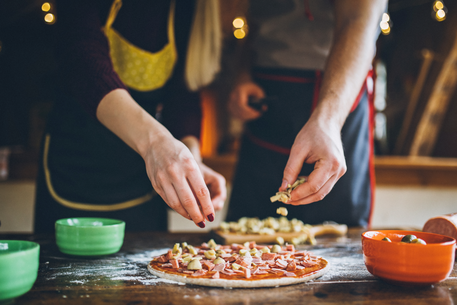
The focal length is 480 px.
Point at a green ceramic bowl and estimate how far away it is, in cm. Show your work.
Location: (89, 235)
Edge pixels: (56, 235), (123, 235)
Size in pixels = 123 - 56 = 67 px
Actual size ≈ 12.2 cm
Distance = focal length × actual size / size in pixels = 480 × 12.2 / 67 = 87.4 cm
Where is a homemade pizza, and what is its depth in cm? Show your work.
Location: (238, 265)
Edge pixels: (147, 265), (328, 266)
Size in pixels = √((328 - 147)² + (266 - 265)²) = 181 px
Actual size ≈ 30.8 cm
Distance = focal length × actual size / size in pixels = 480 × 30.8 / 181 = 81.7 cm
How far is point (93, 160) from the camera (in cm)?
119.3
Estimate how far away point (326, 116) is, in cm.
89.9
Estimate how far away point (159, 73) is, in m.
1.274
